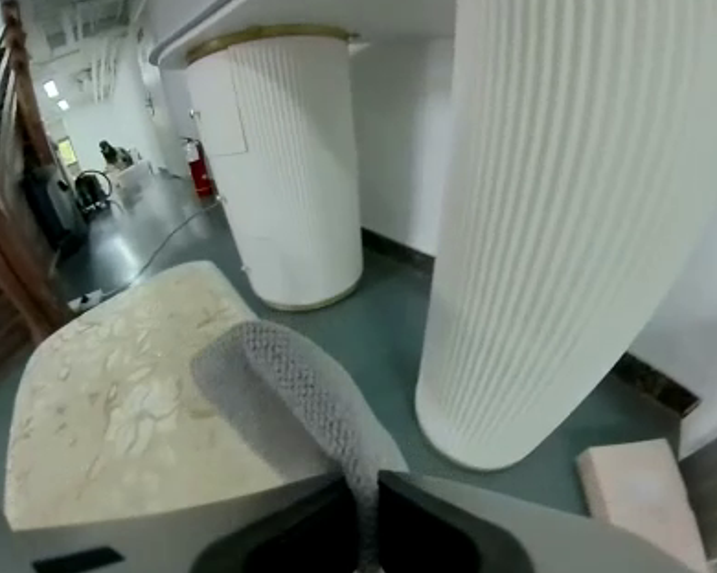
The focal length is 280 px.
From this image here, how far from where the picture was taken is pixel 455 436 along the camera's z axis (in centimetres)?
42.0

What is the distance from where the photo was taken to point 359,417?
0.090m

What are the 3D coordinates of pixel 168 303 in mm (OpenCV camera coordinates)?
(-168, 11, 221)

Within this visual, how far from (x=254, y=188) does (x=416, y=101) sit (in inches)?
19.74

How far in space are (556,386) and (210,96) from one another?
31.70 inches

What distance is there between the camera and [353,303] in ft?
2.929

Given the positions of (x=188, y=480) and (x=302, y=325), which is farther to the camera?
(x=302, y=325)

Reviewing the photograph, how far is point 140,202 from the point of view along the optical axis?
2.345 meters

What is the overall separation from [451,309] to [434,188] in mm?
597

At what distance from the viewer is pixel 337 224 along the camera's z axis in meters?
0.773

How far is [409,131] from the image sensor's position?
78.9 cm

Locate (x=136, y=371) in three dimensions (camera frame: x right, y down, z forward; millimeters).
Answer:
(-154, 53, 158)

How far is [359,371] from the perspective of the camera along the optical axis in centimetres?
67.5

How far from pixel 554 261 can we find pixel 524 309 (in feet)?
0.191

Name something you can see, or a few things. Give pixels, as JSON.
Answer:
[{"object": "grey mesh cloth", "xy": [302, 392]}]

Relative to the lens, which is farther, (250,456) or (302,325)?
(302,325)

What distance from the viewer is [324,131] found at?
0.625 metres

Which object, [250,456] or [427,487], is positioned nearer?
[427,487]
